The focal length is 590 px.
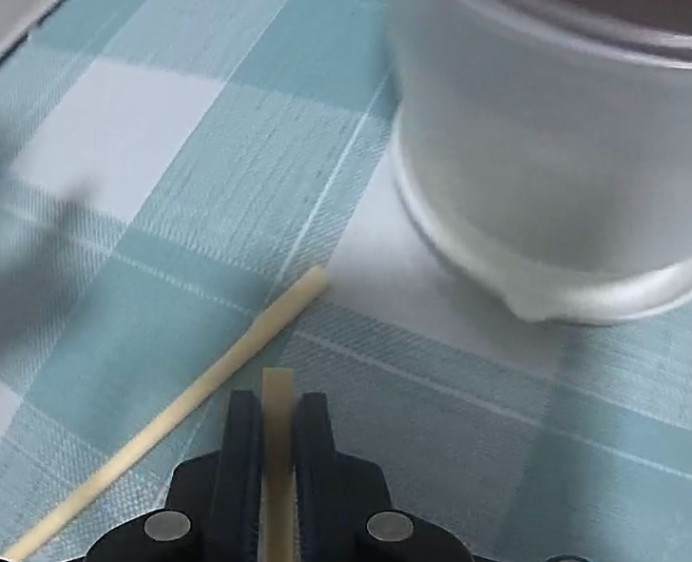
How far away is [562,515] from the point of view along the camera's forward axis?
0.430 ft

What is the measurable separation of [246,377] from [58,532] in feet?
0.230

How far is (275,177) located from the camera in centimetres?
18.6

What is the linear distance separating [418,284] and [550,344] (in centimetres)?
4.1

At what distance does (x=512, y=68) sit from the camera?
0.296 feet

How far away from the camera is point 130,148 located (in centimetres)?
20.0

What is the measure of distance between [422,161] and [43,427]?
13.3 centimetres

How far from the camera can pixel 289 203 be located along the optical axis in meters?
0.181

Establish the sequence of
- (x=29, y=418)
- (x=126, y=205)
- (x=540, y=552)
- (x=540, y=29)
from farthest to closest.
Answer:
(x=126, y=205) > (x=29, y=418) > (x=540, y=552) > (x=540, y=29)

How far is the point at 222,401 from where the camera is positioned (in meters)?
0.154

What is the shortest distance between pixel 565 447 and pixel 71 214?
0.568 ft

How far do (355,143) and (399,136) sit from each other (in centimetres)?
1.6

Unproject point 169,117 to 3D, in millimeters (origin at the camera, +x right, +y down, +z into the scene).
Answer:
(-65, -61, 205)

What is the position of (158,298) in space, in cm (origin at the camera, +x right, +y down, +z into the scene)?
(-5.6, 0.5, 17.0)

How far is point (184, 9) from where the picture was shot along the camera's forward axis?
9.31 inches

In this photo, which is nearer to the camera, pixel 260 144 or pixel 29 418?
pixel 29 418

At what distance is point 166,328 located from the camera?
0.165 meters

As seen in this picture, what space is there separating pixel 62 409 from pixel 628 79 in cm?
16.3

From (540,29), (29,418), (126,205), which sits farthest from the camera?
(126,205)

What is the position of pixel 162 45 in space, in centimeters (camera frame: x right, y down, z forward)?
(-7.7, -10.0, 22.6)

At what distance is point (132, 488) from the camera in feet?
0.470

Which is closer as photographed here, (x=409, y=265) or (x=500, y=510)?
(x=500, y=510)

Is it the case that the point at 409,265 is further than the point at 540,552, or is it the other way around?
the point at 409,265
